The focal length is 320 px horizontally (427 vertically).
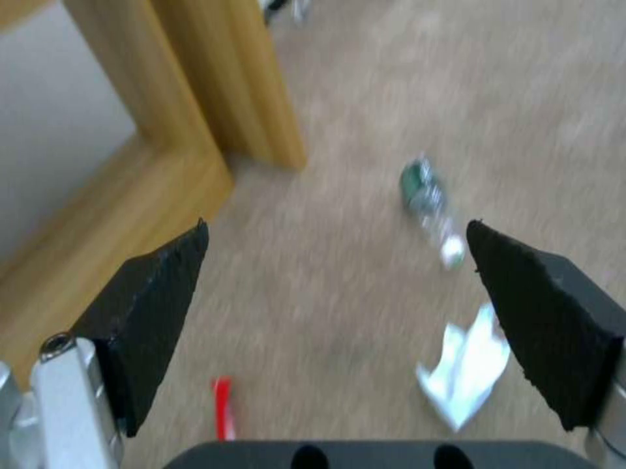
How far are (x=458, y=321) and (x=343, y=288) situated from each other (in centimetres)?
17.5

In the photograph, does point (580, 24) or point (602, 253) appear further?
point (580, 24)

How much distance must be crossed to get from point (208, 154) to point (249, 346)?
0.356m

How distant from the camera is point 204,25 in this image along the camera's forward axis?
61.4 cm

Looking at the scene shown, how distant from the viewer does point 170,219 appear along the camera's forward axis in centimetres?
66.0

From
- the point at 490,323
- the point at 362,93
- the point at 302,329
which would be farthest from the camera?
the point at 362,93

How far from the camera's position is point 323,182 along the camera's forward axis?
0.672 metres

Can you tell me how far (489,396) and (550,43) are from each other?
2.065ft

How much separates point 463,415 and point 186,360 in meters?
0.431

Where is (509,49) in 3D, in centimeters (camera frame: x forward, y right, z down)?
(71.5, 45.0, -31.0)

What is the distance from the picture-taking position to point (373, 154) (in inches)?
26.28

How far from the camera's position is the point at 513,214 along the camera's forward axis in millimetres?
488

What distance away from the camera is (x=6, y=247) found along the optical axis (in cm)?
82.3

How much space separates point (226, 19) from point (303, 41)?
1.997 feet

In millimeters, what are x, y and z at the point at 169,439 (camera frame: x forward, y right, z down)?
(473, -220, 240)

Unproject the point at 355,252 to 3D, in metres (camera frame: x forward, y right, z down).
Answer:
(0.546, 0.073, 0.029)

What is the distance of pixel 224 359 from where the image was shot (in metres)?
0.511

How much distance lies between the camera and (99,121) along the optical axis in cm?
94.1

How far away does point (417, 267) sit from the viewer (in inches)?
19.37

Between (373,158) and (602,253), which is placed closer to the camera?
(602,253)

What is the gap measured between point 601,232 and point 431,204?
226 millimetres

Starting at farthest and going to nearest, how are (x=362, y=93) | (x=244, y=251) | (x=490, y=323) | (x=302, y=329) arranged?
(x=362, y=93) > (x=244, y=251) > (x=302, y=329) > (x=490, y=323)

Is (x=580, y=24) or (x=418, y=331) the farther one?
(x=580, y=24)
